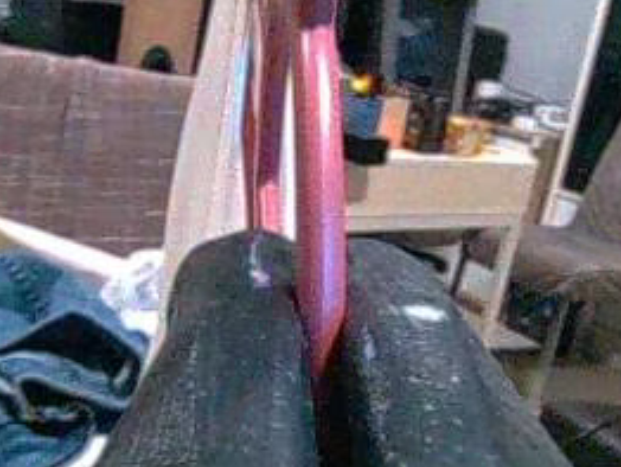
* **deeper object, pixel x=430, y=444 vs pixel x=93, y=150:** Pixel x=93, y=150
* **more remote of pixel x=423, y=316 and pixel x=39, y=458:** Pixel x=39, y=458
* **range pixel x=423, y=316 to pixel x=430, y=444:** 1.4 centimetres
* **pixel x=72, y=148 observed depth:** 90.7 centimetres
